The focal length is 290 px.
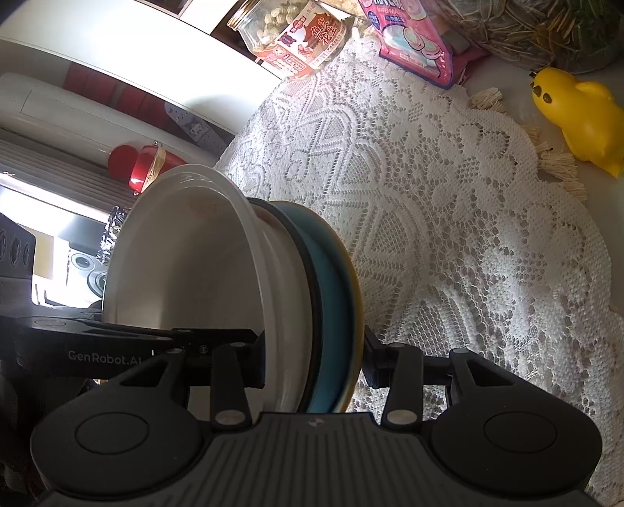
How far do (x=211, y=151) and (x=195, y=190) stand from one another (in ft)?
6.34

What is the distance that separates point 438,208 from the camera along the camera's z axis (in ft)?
0.54

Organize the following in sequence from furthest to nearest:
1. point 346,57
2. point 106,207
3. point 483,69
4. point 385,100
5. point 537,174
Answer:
point 106,207, point 346,57, point 385,100, point 483,69, point 537,174

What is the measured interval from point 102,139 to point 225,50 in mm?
851

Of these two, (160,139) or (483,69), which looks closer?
(483,69)

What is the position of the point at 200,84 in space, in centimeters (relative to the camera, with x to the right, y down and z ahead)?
(-63.5, -97.6, 128.8)

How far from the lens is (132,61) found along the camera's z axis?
3.391 feet

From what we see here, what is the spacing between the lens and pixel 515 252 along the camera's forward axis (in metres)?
0.12

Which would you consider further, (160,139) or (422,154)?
(160,139)

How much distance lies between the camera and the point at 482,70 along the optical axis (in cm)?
15.6

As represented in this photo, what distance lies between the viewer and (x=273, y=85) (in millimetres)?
1407

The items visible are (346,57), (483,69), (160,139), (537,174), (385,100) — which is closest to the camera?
(537,174)

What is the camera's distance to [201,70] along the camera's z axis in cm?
122.3

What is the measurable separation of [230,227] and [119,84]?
1876 millimetres

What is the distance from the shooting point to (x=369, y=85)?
245 mm

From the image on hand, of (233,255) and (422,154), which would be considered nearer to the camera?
(233,255)

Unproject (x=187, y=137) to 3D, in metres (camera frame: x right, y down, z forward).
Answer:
(-0.882, -0.854, 1.722)

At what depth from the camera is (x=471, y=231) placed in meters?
0.14

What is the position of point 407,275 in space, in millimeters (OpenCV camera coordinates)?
(55, 8, 169)

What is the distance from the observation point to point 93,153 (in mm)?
1253

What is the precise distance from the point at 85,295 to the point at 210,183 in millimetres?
2502

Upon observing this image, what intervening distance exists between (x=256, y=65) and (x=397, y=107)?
147.6 centimetres

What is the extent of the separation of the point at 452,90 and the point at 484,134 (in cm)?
5.5
